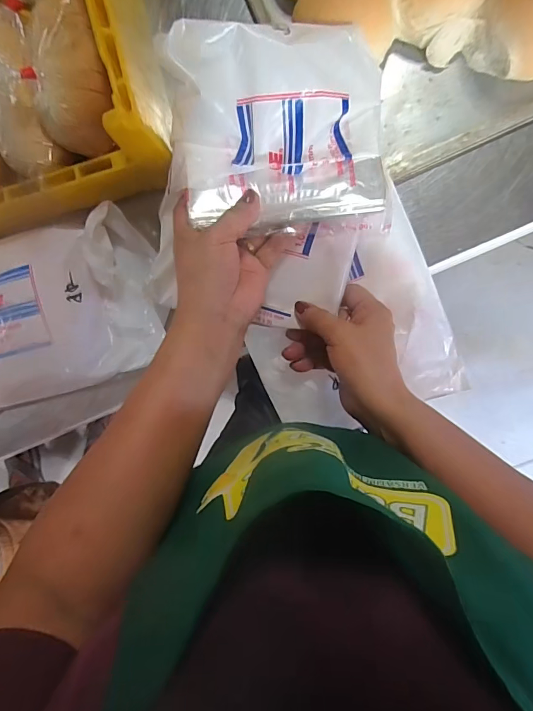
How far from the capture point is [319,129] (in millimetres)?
333

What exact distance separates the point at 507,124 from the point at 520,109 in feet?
0.06

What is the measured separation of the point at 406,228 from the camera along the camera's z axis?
0.38 m

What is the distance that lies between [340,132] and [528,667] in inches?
13.92

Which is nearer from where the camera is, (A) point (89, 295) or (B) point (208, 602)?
(B) point (208, 602)

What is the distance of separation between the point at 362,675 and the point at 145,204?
0.40 metres

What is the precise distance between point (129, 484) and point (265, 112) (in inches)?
11.50

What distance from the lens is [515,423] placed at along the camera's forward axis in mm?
1049

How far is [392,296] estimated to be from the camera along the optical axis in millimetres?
383

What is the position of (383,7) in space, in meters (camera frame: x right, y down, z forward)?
(0.100, -0.299, 0.359)

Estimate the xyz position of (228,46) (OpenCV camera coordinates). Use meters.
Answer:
(-0.028, -0.227, 0.306)

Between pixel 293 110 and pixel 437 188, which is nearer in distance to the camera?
pixel 293 110

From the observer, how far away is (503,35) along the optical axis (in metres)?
0.34

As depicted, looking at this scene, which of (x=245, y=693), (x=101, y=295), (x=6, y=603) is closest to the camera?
(x=245, y=693)

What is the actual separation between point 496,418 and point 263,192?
0.98m

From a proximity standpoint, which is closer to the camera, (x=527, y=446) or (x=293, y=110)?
(x=293, y=110)

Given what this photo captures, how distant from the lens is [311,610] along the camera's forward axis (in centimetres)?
17.3

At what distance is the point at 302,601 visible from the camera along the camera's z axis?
0.17 m

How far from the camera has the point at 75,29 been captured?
12.68 inches

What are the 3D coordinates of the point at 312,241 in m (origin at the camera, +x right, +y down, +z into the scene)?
(0.039, -0.096, 0.353)

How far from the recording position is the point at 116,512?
10.27 inches

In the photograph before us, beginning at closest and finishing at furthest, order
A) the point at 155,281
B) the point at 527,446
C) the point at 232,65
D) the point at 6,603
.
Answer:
the point at 6,603
the point at 232,65
the point at 155,281
the point at 527,446

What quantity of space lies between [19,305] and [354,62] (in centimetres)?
35.7
